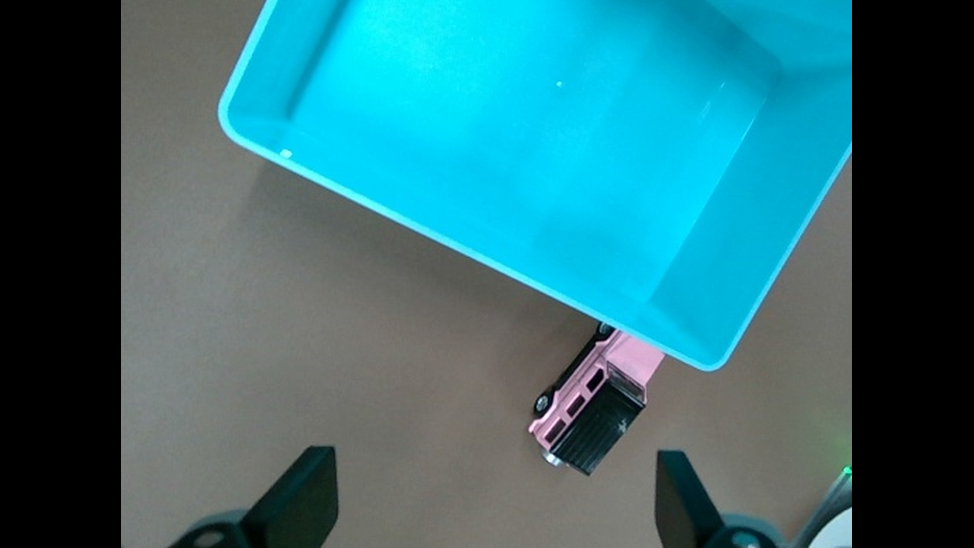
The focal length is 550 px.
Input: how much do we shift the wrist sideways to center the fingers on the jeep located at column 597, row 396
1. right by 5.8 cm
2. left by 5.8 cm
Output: 1
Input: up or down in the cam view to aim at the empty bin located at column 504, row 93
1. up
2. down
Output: 1
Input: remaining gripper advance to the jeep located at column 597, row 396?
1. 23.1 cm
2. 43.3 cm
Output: 1
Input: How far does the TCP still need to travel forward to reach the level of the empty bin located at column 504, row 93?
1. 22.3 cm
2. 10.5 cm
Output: 1
